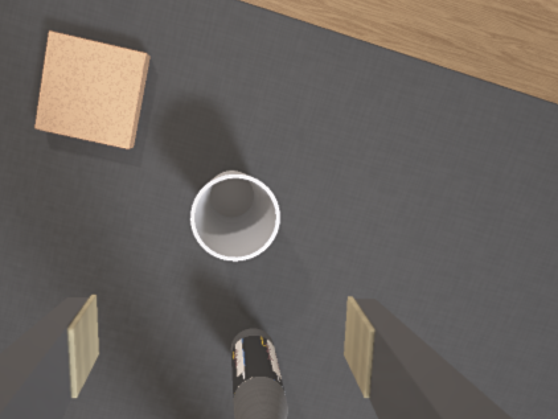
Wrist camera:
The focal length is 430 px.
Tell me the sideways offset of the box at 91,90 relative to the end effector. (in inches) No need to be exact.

Left 5 inches.

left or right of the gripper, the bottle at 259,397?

Right.

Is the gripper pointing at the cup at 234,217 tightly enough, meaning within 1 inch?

No.

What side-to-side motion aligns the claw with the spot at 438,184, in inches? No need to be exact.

Right 9 inches.

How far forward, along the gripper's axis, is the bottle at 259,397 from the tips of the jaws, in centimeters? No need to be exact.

22 centimeters.

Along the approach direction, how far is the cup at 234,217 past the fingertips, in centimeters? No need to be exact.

33 centimeters.

